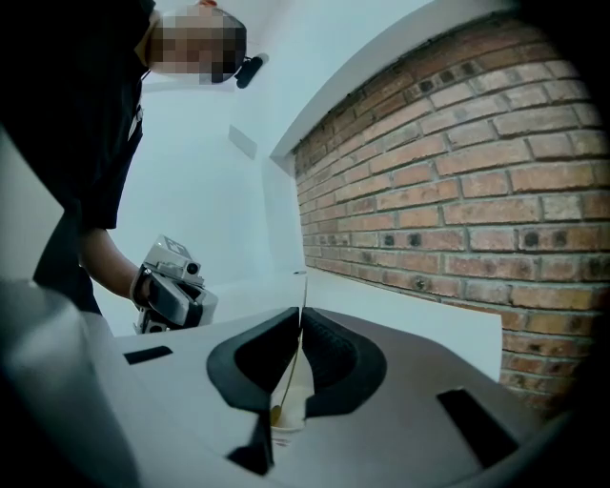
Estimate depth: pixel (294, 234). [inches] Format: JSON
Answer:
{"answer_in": 33.5}
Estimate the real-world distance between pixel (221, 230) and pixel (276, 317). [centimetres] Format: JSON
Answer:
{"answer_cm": 83.2}
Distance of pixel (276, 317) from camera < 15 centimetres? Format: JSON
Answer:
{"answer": true}
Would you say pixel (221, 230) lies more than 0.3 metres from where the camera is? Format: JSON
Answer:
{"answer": true}
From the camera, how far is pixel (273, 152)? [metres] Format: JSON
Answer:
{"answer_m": 0.723}
